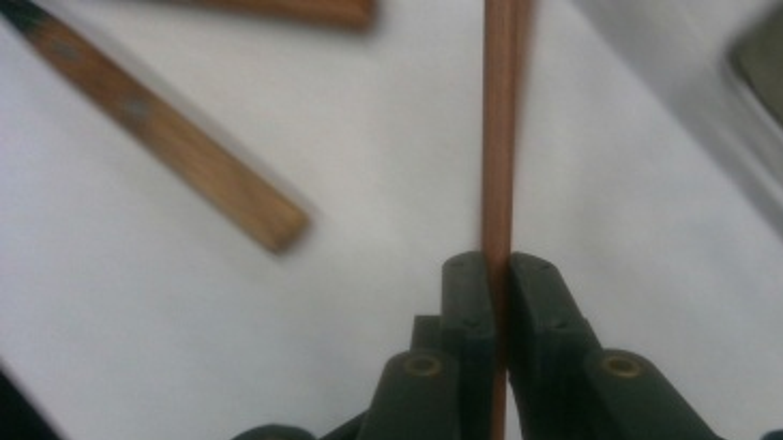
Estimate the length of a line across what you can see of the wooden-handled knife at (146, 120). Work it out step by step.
Physical size: about 1.3 cm
Opposite edges: (135, 134), (163, 101)
Apparent size = sqrt((163 - 135)^2 + (134 - 101)^2) = 43 px
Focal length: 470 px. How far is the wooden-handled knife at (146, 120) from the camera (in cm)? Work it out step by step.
Depth = focal length * physical size / apparent size = 470 * 1.3 / 43 = 14.2 cm
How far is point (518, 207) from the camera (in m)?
0.154
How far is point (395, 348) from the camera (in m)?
0.152
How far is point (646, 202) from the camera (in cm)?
15.5
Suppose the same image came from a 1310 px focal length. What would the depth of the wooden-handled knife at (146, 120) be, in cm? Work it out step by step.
Depth = focal length * physical size / apparent size = 1310 * 1.3 / 43 = 39.6 cm
